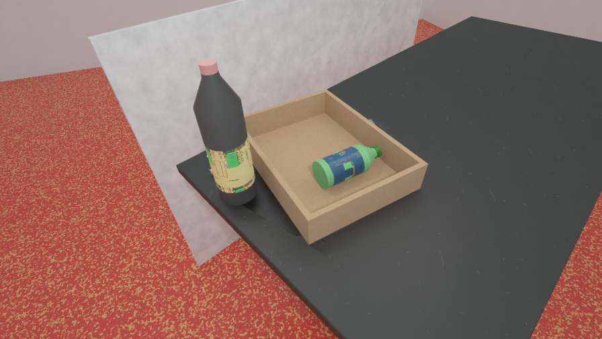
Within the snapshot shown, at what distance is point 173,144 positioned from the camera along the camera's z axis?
110.8cm

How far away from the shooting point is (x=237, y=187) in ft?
2.15

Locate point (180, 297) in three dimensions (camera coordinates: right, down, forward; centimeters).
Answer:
(-56.1, 59.5, 142.4)

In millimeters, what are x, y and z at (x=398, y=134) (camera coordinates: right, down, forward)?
(275, -100, 869)

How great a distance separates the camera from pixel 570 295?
1374 mm

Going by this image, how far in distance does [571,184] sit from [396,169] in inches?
15.52

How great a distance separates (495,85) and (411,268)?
2.744 feet

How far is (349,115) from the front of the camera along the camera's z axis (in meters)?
0.84

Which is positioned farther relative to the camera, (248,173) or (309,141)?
(309,141)

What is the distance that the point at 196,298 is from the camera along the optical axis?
141.9 centimetres

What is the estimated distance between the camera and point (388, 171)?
2.467 feet

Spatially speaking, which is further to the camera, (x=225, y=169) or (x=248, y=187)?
(x=248, y=187)

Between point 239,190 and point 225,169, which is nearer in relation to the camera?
point 225,169

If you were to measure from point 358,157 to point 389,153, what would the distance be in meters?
0.10

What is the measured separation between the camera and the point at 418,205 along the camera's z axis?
2.206ft

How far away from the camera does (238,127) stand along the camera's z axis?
571mm

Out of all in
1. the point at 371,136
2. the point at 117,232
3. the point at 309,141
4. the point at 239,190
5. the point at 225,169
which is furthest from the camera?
the point at 117,232

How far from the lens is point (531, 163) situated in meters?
0.76

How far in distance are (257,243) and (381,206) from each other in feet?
0.91

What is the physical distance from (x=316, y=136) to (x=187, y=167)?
356 mm

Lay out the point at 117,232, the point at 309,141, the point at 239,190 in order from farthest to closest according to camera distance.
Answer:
the point at 117,232, the point at 309,141, the point at 239,190

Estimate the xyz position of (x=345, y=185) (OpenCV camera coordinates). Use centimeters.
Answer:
(10.5, 3.9, 71.9)

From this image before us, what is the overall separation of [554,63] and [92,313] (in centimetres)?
219.4
